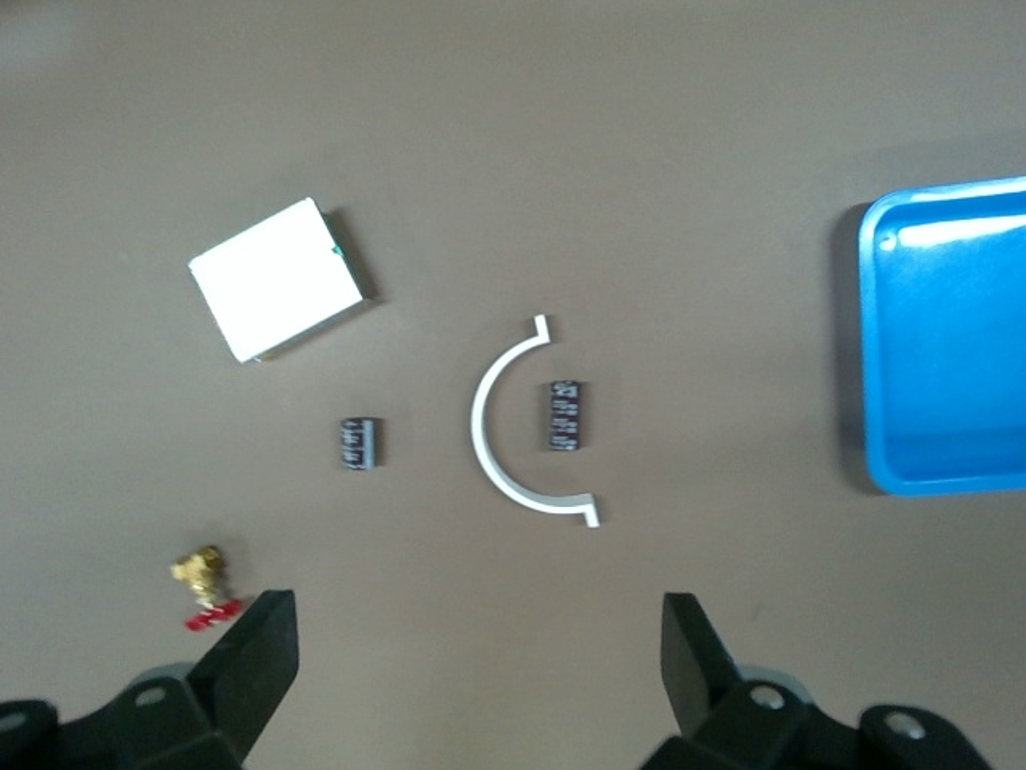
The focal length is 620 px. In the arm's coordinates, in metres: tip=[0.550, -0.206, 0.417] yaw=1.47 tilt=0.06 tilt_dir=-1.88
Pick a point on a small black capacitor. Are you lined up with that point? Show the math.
Small black capacitor: at (364, 441)
Where the gripper would land: (534, 423)
Offset right in the picture ≈ -0.157 m
Offset up in the picture ≈ -0.013 m
Picture right, in the arm's axes = (cos(yaw), sin(yaw)) = (cos(1.47), sin(1.47)) = (0.101, 0.995)
Picture up, in the arm's axes = (-sin(yaw), cos(yaw)) = (-0.995, 0.101)
Move = offset right · picture right + offset up · picture up = -0.157 · (0.101, 0.995) + (-0.013) · (-0.995, 0.101) = (-0.003, -0.158) m
New position = tip + move = (0.550, -0.206) + (-0.003, -0.158) = (0.547, -0.364) m
Length of the move = √((-0.003)² + (-0.158)²) = 0.158 m
Lined up (within 0.02 m)? 0.158 ≥ 0.02, so no
